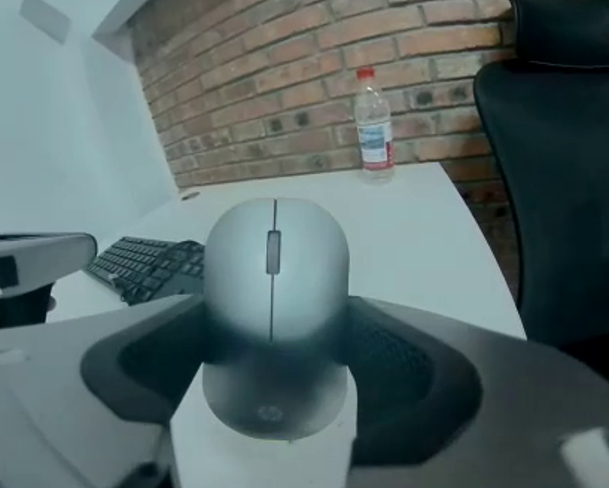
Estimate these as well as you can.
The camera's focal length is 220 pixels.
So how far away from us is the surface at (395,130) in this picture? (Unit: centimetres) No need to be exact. Somewhere near 46 centimetres.
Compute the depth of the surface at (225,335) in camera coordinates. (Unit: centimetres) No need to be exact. Roughly 9 centimetres from the viewpoint.
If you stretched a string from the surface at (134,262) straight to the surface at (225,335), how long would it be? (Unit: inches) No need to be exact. roughly 14 inches
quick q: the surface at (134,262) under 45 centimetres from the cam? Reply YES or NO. YES
